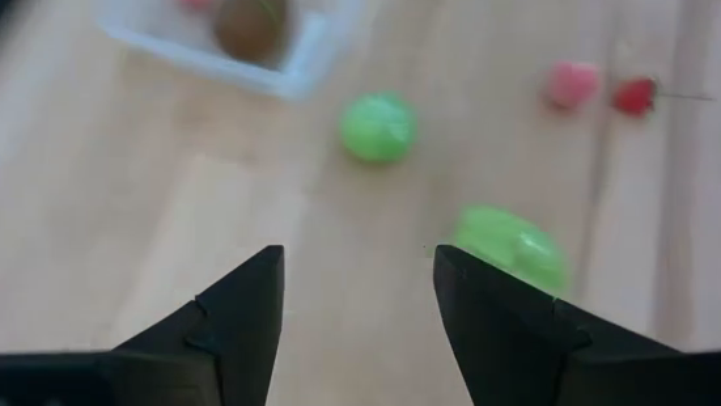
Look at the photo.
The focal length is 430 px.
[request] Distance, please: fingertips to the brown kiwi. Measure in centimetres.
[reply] 24.5cm
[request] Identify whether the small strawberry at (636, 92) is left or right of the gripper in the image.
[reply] Right
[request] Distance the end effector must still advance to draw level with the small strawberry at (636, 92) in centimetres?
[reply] 21.5cm
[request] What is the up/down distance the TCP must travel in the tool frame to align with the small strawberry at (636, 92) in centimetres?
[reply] Up 2.1cm
